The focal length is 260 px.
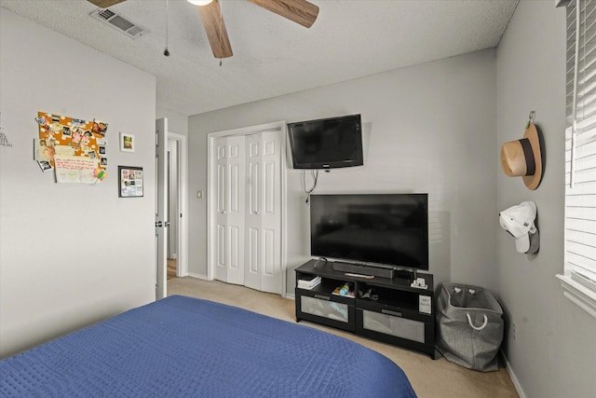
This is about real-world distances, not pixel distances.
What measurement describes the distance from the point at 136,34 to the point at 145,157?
1106mm

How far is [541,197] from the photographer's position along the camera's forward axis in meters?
1.43

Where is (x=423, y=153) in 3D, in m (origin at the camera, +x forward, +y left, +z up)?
(2.56, -1.22, 0.44)

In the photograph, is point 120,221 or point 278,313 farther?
point 278,313

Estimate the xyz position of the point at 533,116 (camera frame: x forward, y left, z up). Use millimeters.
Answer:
(1533, -1368, 477)

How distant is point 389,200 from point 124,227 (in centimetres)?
251

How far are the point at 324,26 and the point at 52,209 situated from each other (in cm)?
248

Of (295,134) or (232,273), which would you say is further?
(232,273)

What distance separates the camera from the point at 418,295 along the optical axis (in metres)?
2.31

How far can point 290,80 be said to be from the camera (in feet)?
9.53

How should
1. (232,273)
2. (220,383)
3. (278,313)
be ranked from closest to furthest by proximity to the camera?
(220,383)
(278,313)
(232,273)

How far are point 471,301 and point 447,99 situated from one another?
1834mm

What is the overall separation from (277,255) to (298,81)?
2112 mm

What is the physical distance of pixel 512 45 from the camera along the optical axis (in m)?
1.88

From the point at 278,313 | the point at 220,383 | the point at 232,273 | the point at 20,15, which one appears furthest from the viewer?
the point at 232,273

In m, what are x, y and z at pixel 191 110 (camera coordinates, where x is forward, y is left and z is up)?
(3.90, 1.58, 1.31)

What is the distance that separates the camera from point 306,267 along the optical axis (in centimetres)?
278

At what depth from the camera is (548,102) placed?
136cm

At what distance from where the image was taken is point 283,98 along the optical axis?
3330 millimetres

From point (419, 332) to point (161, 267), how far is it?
8.62ft

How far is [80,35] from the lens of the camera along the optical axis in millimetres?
2115

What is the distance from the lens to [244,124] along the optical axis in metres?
3.65

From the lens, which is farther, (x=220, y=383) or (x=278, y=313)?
(x=278, y=313)
